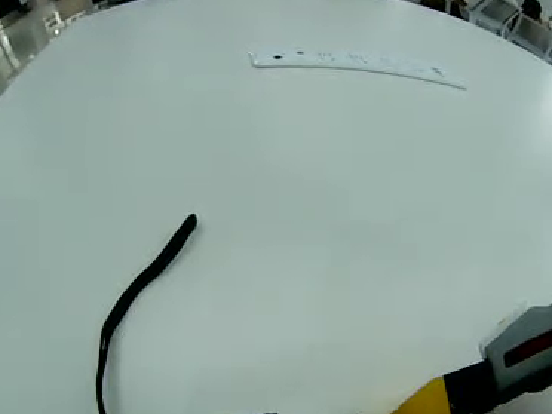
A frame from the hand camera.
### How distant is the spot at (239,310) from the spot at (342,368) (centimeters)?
7 cm

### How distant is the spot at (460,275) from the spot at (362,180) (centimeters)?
10 cm

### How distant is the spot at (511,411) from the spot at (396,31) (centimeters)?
59 cm

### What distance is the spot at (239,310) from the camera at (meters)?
0.17 m

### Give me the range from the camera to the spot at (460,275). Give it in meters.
0.19 m

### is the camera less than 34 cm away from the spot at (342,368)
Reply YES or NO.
YES

